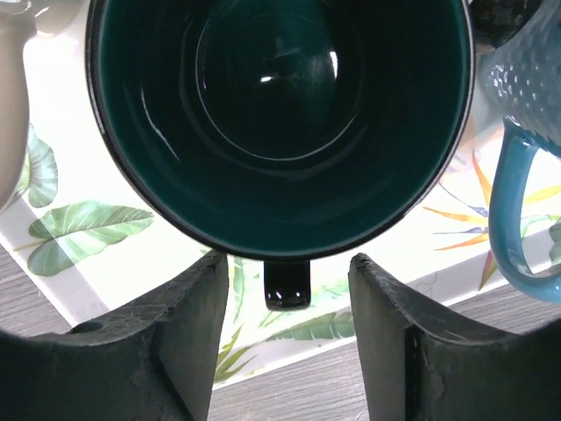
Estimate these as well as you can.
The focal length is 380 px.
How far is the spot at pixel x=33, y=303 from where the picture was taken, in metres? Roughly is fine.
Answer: 0.22 m
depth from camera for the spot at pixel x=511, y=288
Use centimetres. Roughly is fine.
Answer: 21 cm
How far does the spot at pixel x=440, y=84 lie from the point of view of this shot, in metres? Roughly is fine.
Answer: 0.10 m
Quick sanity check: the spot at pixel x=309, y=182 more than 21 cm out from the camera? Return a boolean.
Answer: false
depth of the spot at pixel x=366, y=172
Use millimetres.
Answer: 120 mm
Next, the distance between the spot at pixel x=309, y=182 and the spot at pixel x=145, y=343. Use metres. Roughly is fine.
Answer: 0.08 m
